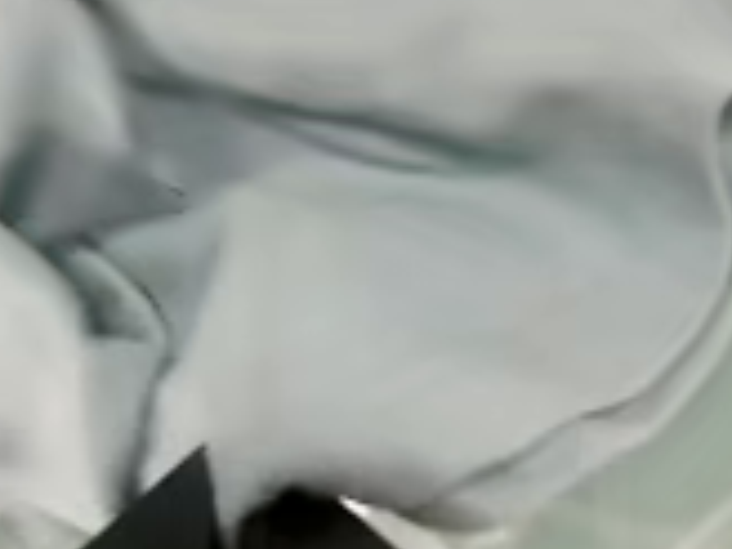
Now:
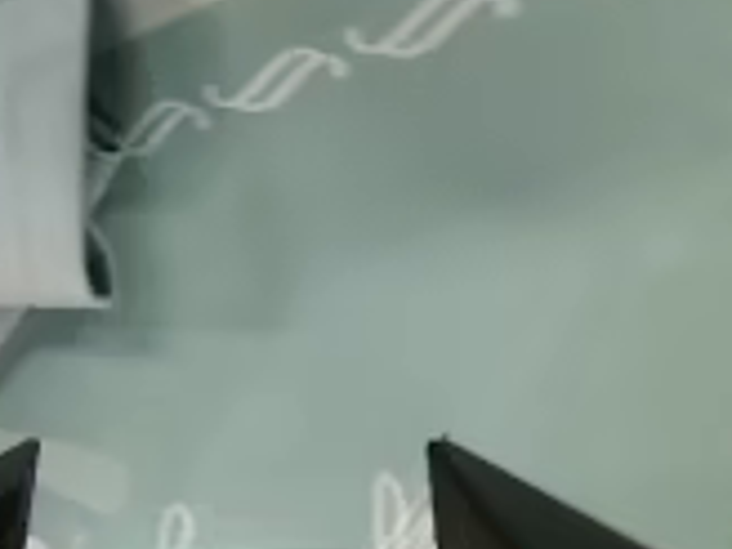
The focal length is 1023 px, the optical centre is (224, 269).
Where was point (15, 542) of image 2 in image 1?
on the gripper
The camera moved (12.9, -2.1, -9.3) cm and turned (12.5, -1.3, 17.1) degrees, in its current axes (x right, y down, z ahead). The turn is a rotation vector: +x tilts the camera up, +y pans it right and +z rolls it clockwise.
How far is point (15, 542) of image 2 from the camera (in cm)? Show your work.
Match in image 1: it moves with the camera, so can't triangulate
Depth by eye ~ 18.0 cm
